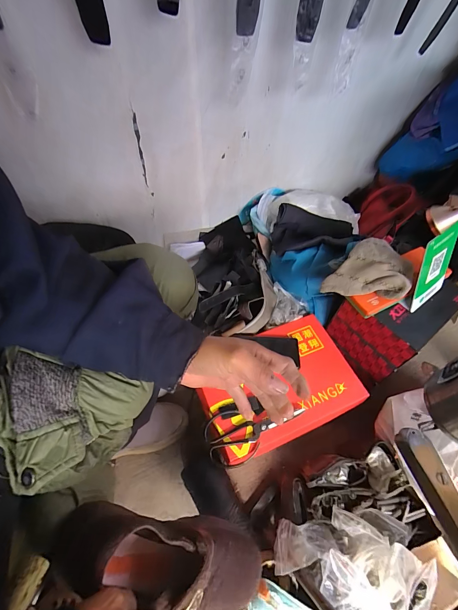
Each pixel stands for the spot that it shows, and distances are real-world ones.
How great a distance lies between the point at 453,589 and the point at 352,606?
0.604 ft

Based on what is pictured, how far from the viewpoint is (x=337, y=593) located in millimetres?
440

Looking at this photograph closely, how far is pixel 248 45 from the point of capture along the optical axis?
1.695ft

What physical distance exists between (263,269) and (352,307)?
0.769ft

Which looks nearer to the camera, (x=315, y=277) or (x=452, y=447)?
(x=452, y=447)

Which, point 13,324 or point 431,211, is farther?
point 431,211

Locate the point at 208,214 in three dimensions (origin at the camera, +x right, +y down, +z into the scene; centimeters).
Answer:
(-5.2, -23.1, 76.1)

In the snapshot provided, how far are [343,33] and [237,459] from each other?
74.5 cm

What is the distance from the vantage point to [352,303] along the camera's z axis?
578 millimetres

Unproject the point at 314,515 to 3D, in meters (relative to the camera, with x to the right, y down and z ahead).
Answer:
(0.144, 0.354, 0.498)

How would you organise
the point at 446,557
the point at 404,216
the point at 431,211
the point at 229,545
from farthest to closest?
1. the point at 404,216
2. the point at 431,211
3. the point at 446,557
4. the point at 229,545

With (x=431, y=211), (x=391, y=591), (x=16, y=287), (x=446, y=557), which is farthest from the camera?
(x=431, y=211)

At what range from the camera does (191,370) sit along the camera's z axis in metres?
0.308

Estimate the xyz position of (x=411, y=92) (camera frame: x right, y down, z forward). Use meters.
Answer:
(0.407, -0.475, 0.661)

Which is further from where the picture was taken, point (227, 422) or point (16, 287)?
point (227, 422)

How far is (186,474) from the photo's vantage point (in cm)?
56.1

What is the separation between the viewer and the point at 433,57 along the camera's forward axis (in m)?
0.594

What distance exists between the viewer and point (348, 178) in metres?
0.847

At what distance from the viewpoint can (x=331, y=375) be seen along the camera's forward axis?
61.6cm

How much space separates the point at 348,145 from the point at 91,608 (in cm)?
93.2

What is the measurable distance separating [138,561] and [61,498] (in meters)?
0.124

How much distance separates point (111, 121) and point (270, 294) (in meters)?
0.465

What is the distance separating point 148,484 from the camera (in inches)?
23.96
